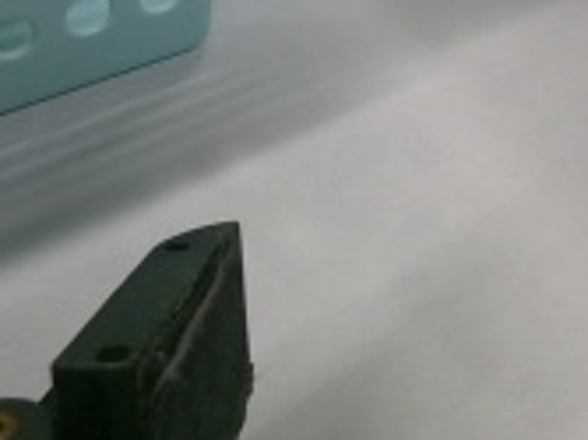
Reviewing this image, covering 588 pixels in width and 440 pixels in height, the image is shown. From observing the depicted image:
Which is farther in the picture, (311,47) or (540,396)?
(311,47)

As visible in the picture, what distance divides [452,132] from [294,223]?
48 millimetres

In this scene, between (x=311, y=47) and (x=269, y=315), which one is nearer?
(x=269, y=315)

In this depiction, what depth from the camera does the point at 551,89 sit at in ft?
0.633

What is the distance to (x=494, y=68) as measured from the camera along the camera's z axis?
19.4 cm

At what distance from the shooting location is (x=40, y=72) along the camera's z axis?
161mm

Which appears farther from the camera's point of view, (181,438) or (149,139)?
(149,139)

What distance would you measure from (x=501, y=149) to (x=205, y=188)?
0.231 feet

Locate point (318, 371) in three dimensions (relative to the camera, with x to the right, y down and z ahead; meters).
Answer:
(0.005, 0.029, 0.145)

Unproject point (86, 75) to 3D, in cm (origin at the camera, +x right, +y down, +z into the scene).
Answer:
(-4.3, -3.0, 16.9)

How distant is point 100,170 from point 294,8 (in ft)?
0.220

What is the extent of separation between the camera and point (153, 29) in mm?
167

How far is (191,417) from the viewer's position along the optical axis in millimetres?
79

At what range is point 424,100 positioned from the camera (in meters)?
0.185

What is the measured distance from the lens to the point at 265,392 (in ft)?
0.467

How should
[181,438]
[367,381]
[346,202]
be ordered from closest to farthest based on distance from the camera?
1. [181,438]
2. [367,381]
3. [346,202]

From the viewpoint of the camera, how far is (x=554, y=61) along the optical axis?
198mm

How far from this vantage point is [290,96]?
0.592 ft

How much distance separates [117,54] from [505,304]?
0.097 m

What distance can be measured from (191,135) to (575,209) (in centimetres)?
8.9

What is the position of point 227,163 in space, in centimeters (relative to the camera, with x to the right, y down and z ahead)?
(-1.4, -1.2, 16.8)

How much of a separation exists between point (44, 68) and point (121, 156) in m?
0.022

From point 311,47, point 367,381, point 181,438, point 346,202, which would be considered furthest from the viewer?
point 311,47
